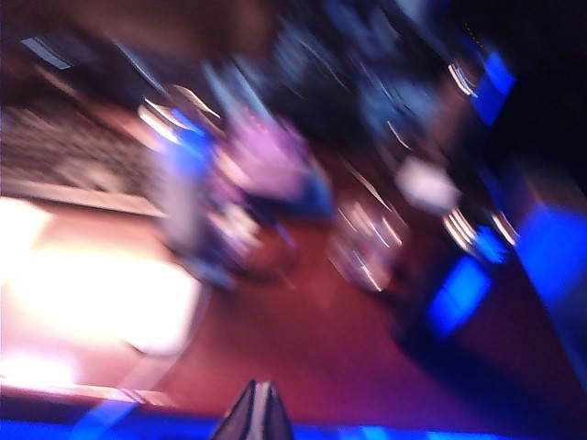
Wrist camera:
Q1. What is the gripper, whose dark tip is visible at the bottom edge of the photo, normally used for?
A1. It is normally used for grasping and holding objects.

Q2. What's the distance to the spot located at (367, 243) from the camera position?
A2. I'd estimate 52.6 cm.

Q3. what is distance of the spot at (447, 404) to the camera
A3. About 45.9 cm.

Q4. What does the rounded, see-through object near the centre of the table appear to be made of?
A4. Clear glass or plastic

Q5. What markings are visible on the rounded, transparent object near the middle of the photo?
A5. It shows bright, curved streaks of reflected light.

